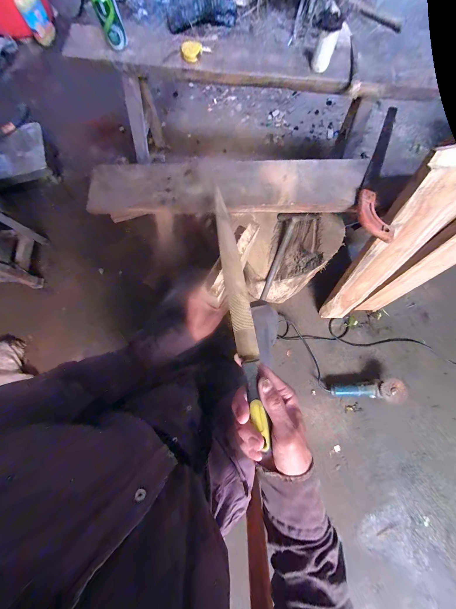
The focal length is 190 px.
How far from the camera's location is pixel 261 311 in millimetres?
483

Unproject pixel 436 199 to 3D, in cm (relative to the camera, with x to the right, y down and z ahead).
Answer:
(46.7, -23.5, 43.2)

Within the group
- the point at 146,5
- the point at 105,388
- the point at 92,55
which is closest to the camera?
the point at 105,388

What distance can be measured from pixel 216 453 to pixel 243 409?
0.781 ft

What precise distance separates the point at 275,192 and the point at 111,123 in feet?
3.351

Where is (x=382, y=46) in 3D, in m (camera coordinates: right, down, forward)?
(1.048, -1.745, 1.307)

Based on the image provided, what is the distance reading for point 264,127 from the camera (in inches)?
45.66

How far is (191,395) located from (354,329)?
89.5 cm

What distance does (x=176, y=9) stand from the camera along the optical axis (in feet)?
4.617

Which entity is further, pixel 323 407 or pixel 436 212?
pixel 323 407

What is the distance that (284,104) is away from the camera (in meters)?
1.167

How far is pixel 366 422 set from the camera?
896mm

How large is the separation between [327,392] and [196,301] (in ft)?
2.643

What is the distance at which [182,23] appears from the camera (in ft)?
4.352

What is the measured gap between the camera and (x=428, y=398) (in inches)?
34.95

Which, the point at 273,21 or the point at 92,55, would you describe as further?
the point at 273,21

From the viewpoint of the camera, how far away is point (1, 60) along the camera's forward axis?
118.8 cm

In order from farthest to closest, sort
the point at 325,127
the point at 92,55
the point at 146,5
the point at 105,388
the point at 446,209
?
the point at 146,5, the point at 325,127, the point at 92,55, the point at 446,209, the point at 105,388

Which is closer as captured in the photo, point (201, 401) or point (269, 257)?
point (201, 401)

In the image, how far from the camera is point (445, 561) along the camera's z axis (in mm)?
723

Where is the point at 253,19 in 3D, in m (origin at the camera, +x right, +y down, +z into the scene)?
(0.175, -1.972, 1.335)

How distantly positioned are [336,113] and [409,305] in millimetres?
1224

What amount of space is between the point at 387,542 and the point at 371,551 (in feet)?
0.315
